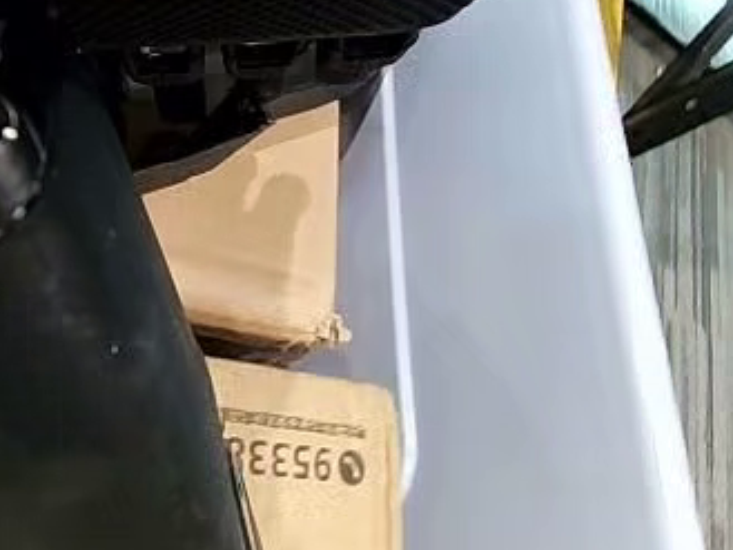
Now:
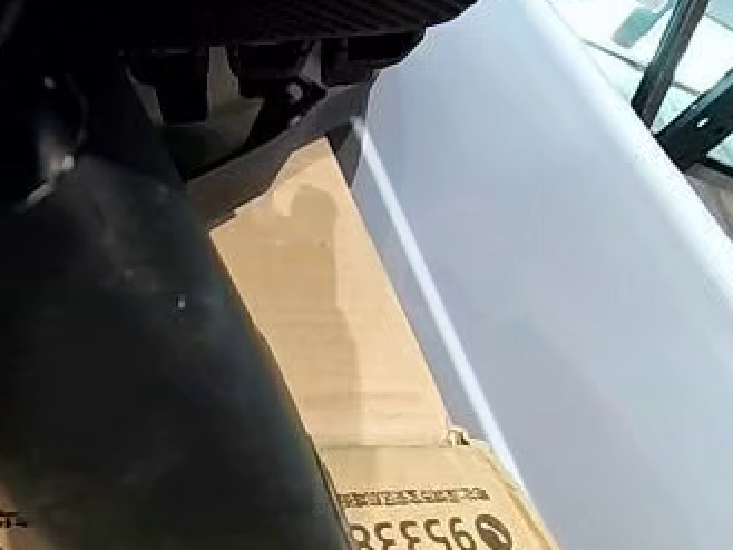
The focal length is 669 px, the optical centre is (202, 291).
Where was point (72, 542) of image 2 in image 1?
on the gripper
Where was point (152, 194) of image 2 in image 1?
on the gripper
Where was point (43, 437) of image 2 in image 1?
on the gripper
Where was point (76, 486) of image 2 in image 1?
on the gripper
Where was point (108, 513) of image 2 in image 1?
on the gripper
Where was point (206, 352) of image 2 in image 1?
on the gripper
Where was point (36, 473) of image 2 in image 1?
on the gripper
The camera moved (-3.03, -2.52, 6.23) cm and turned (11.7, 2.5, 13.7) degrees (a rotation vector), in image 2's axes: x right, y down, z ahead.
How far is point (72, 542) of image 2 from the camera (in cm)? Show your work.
Same point in image 1: it moves with the camera, so can't triangulate
Estimated depth ≈ 7.0 cm
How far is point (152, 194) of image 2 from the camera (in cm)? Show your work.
Same point in image 1: it moves with the camera, so can't triangulate
Estimated depth ≈ 6.3 cm
